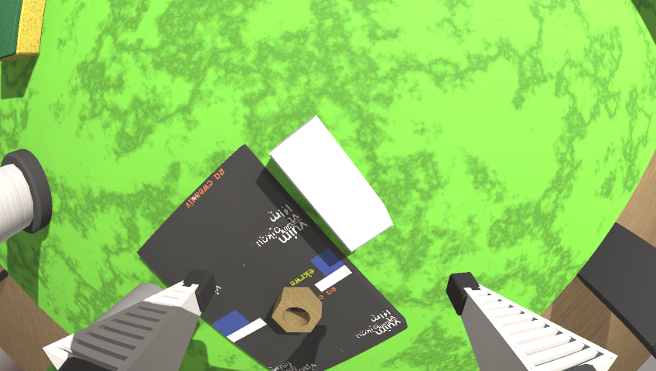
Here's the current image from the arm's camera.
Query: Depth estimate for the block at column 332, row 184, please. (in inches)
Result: 6.6 inches.
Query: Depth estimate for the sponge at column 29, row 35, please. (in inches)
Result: 5.8 inches.
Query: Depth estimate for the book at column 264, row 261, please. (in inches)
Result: 8.2 inches.
